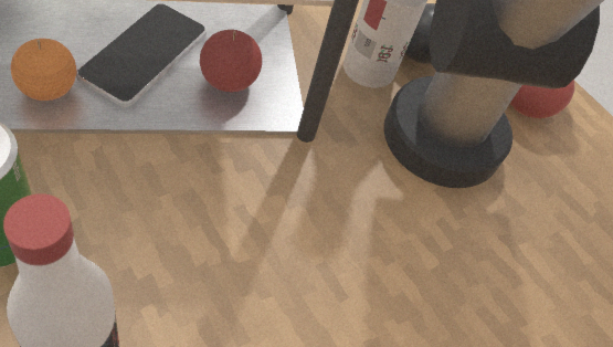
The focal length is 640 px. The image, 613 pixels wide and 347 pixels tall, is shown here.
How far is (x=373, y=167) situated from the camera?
2.122 feet

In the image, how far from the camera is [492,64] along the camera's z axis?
1.735 ft

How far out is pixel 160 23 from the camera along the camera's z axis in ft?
2.254

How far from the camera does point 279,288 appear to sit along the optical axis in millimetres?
552

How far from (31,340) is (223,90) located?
1.142 ft

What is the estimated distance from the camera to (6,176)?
1.419ft

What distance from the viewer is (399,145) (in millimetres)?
641

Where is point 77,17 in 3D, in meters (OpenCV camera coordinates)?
(-0.251, -0.171, 0.681)

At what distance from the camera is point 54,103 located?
61.0cm

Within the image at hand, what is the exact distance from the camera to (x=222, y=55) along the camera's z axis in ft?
2.014

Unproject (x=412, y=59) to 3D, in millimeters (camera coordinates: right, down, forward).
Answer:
(118, -128, 726)

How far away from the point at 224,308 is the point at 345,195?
0.165m

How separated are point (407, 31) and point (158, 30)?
0.263 metres

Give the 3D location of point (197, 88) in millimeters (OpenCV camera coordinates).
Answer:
(-113, -87, 654)

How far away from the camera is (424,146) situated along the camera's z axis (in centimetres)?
62.8
